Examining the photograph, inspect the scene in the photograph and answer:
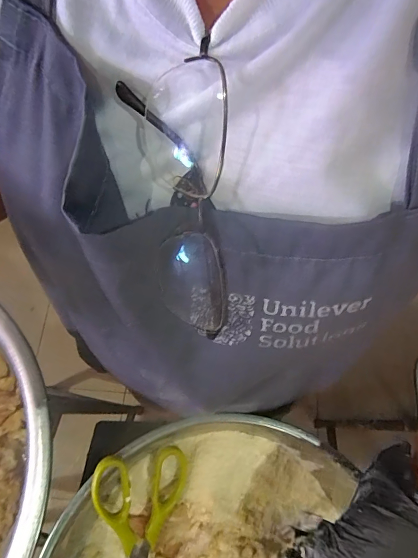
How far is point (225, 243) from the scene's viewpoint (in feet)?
0.613

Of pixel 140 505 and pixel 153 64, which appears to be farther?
pixel 140 505

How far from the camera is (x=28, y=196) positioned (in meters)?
0.207

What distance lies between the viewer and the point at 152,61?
0.161 m

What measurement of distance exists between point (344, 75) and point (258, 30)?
36 mm

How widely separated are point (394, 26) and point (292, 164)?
2.19 inches

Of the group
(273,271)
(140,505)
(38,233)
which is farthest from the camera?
(140,505)

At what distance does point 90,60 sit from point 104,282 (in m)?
0.098

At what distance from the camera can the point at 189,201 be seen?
0.604ft

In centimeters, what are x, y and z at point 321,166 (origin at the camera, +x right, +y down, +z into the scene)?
(4.6, -4.6, 15.2)

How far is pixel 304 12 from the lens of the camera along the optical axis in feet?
0.441

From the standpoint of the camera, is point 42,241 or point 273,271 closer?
point 273,271

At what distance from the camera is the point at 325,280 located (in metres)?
0.184

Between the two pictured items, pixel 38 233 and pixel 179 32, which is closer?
pixel 179 32

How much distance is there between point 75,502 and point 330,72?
352mm

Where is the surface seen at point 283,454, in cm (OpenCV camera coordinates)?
(7.2, 17.1, 36.3)

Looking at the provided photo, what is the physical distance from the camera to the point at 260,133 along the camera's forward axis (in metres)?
0.163

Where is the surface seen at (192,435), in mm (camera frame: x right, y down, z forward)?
(-16, 149, 357)

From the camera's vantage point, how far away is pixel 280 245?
179mm

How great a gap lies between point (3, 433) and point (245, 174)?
409 mm

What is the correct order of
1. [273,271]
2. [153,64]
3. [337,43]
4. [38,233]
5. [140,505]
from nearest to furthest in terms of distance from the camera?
[337,43]
[153,64]
[273,271]
[38,233]
[140,505]

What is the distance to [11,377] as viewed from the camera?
16.98 inches

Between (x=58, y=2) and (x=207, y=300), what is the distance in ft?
0.489
